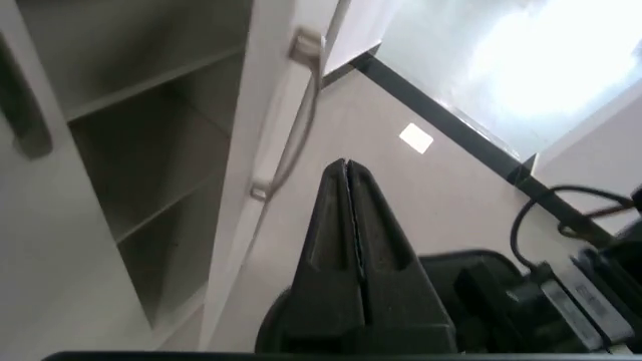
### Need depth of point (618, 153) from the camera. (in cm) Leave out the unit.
102.1

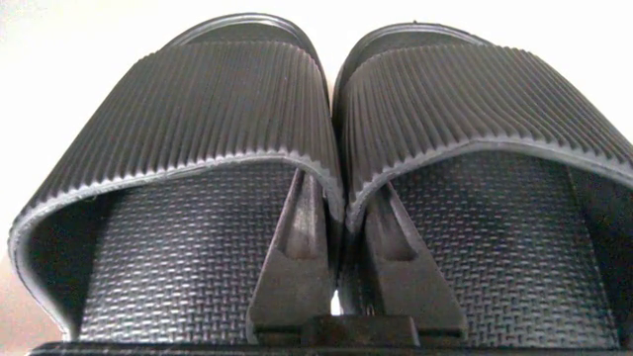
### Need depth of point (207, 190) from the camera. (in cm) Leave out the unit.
15.2

